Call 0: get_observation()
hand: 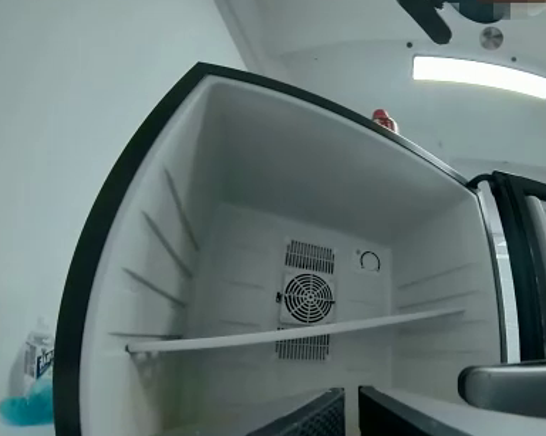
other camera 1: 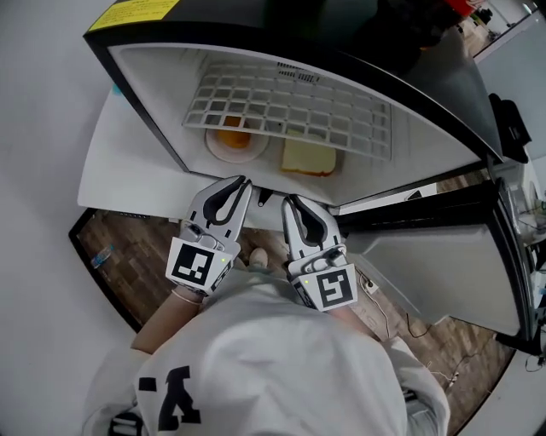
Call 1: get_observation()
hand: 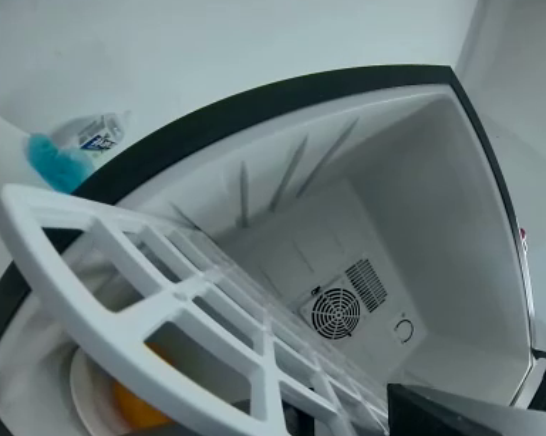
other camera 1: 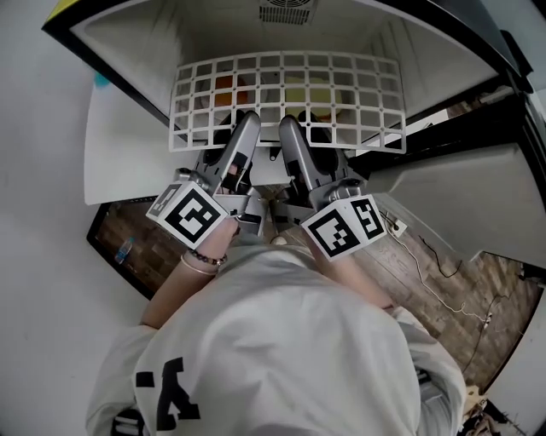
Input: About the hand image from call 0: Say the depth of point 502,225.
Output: The depth is 0.182 m.
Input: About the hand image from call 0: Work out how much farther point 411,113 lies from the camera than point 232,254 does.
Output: Point 411,113 is 1.513 m farther back.
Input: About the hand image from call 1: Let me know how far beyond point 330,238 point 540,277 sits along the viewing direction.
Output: Around 0.719 m, I think.
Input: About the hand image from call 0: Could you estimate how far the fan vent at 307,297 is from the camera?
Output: That's 0.309 m.
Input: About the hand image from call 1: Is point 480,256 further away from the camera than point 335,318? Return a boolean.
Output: False
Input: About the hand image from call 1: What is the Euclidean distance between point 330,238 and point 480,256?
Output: I get 0.211 m.
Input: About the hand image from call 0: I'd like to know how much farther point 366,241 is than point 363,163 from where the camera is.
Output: Looks like 0.124 m.
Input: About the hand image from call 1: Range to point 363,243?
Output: I'd estimate 0.323 m.
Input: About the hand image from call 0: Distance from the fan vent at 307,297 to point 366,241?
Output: Close to 0.157 m.
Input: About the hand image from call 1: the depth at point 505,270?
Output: Maybe 0.141 m.
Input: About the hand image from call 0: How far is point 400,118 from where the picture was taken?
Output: The depth is 1.929 m.
